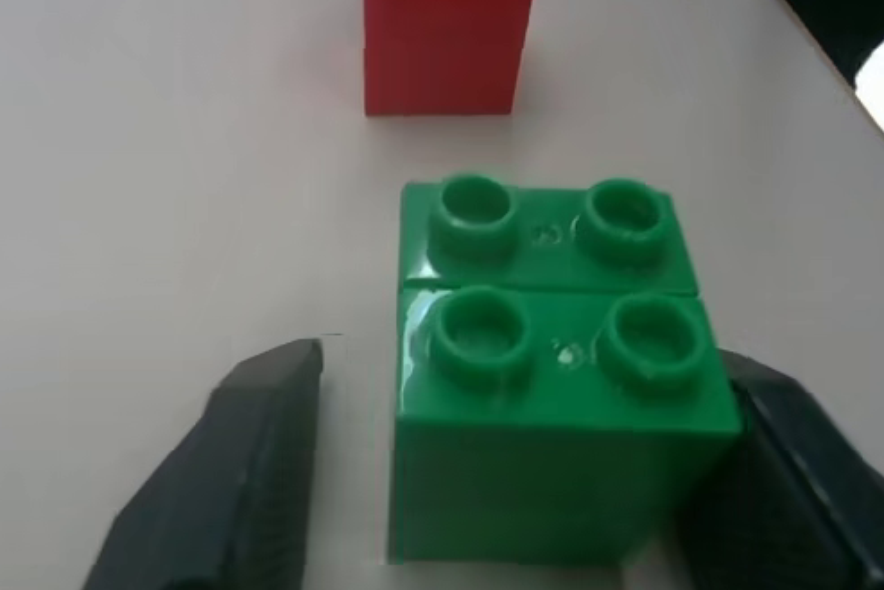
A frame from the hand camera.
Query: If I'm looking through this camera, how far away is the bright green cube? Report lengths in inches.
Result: ~2.8 in
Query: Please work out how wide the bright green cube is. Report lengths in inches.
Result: ~1.3 in
